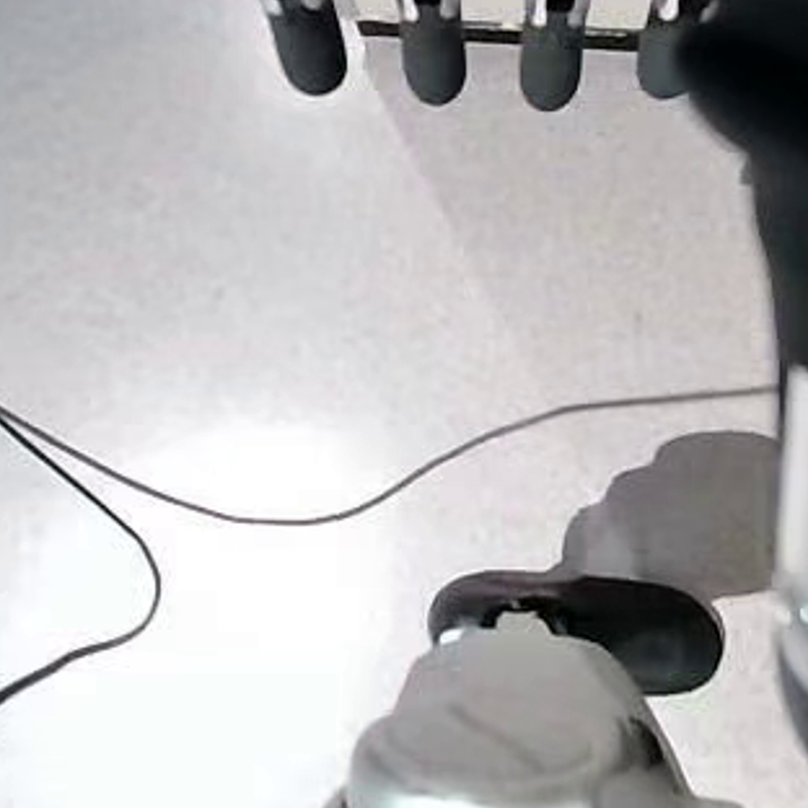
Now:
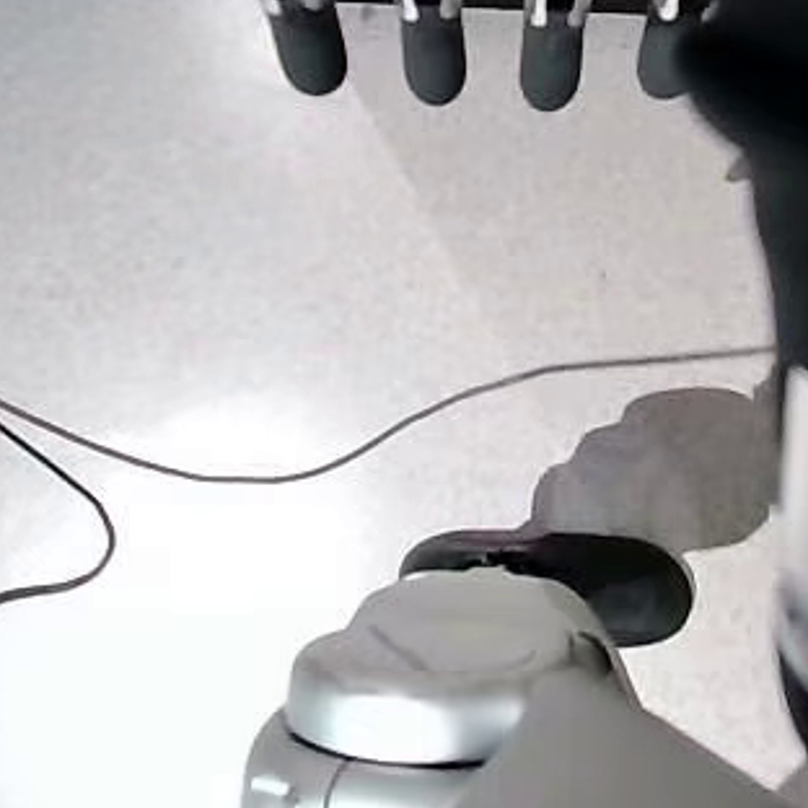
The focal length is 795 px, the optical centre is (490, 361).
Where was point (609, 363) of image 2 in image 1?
[641, 402]
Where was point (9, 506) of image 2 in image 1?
[48, 531]
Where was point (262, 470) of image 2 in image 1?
[301, 511]
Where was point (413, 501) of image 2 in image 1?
[446, 541]
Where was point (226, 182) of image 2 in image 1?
[267, 215]
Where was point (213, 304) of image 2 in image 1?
[252, 335]
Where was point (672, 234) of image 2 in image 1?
[708, 278]
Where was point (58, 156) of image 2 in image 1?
[103, 186]
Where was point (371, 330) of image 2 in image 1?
[407, 365]
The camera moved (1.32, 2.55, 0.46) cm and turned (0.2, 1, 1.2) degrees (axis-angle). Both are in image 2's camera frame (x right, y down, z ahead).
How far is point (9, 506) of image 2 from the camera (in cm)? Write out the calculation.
In image 1: (48, 531)
Lens distortion: too large to triangulate
Depth by eye ~ 51.5 cm
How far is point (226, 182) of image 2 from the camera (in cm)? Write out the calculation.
In image 1: (267, 215)
Lens distortion: small
With the camera's turn undone = (267, 215) rotated by (-0.2, -1, -1.2) degrees = (249, 222)
Parallax in y = 222 - 182 = 40 px
Pixels from centre = 222 - 361 = -139 px
Depth = (focal length * move down - pixels from centre * move ahead) / parallax = (795 * 2.55 - (-139) * 0.46) / 40 = (2027.25 - (-63.94)) / 40 = 2091.19 / 40 = 52.3 cm
